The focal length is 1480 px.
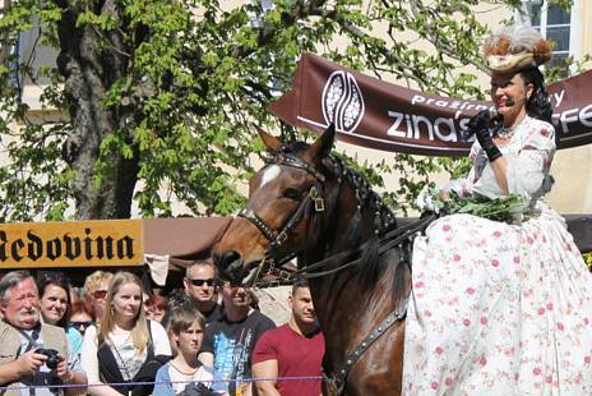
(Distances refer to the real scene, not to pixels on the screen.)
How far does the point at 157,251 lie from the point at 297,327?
15.4ft

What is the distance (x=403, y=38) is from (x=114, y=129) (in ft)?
21.5

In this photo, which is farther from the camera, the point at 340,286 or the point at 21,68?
the point at 21,68

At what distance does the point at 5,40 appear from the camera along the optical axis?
58.2 ft

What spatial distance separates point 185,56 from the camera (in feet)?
55.2

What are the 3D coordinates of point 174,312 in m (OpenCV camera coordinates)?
(-0.80, 0.75, 9.76)

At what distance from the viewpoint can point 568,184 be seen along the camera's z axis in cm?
2244

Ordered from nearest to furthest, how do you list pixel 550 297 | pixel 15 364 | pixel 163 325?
pixel 550 297 → pixel 15 364 → pixel 163 325

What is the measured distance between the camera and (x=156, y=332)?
10166 mm

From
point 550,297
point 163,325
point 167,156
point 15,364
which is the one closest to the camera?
point 550,297

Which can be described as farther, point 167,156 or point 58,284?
point 167,156

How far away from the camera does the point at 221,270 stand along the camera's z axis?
7.30 metres

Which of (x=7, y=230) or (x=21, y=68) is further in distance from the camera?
(x=21, y=68)

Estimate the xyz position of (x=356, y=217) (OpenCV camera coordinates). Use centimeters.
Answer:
(31, 10, 760)

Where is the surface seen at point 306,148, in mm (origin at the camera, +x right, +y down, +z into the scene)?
(56, -252, 7598)

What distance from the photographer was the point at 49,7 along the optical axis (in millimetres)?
16702

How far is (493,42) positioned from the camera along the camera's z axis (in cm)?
728

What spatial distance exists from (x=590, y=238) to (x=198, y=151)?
5.32 m

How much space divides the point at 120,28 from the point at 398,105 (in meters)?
6.39

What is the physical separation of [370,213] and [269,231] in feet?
1.97

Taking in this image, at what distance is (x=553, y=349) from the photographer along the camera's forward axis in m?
7.01

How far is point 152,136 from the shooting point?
53.9 ft

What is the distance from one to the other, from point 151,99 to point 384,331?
9.57 metres
